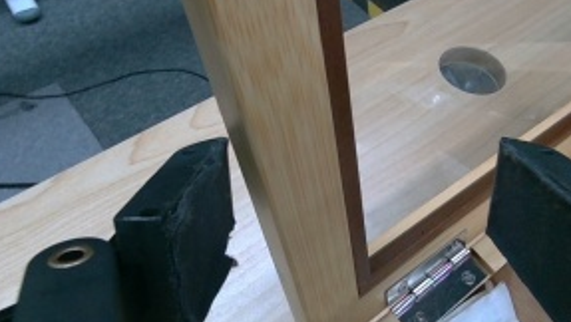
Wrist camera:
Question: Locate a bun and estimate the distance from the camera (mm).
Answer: The camera can't see the bun from here.

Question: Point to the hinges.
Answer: column 428, row 289

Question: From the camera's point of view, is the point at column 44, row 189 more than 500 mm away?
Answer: no

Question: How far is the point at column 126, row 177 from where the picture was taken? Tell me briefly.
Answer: 258 mm from the camera.

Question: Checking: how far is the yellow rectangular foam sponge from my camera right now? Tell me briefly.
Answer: I can't find the yellow rectangular foam sponge in this picture.

